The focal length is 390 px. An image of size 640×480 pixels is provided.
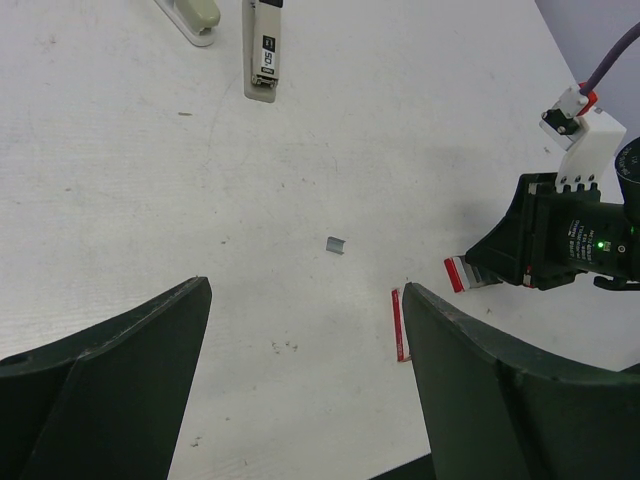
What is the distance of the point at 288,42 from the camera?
0.455 meters

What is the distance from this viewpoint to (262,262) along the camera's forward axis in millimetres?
345

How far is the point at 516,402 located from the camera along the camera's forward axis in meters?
0.063

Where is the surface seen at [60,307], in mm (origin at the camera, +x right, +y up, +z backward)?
(-181, -44, -273)

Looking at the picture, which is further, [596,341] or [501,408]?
[596,341]

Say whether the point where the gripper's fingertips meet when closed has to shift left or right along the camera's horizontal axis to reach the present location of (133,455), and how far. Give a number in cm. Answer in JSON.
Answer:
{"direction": "left", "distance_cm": 3.9}

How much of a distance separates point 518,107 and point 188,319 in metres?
0.638

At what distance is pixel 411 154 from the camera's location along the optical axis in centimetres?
46.9

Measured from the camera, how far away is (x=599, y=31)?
27.95 inches

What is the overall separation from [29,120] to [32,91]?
0.094 feet

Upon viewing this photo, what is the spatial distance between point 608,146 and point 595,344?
0.280 meters

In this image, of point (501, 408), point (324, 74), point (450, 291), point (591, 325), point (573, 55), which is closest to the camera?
point (501, 408)

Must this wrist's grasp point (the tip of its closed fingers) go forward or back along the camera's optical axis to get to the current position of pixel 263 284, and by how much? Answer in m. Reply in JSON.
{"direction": "forward", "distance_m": 0.188}

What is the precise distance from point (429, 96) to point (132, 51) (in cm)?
36.0

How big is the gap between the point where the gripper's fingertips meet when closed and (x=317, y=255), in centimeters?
22.0

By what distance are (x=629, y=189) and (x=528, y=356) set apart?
0.746 ft

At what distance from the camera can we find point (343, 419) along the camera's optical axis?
324 millimetres

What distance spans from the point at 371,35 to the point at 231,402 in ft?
1.572

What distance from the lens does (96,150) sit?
0.322m

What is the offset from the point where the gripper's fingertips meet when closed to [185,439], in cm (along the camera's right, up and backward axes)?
(-8.8, -12.0, -12.5)

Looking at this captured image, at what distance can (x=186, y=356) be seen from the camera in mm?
126

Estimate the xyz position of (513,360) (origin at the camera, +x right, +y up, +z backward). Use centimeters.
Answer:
(3.8, -2.2, -7.5)

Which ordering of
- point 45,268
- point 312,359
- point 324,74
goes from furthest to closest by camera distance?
point 324,74 > point 312,359 > point 45,268

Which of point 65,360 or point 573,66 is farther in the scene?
point 573,66

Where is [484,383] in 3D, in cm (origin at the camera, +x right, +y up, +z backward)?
(3.2, -2.7, -7.5)

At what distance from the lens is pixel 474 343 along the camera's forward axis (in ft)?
0.283

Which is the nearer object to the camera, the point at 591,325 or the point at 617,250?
the point at 617,250
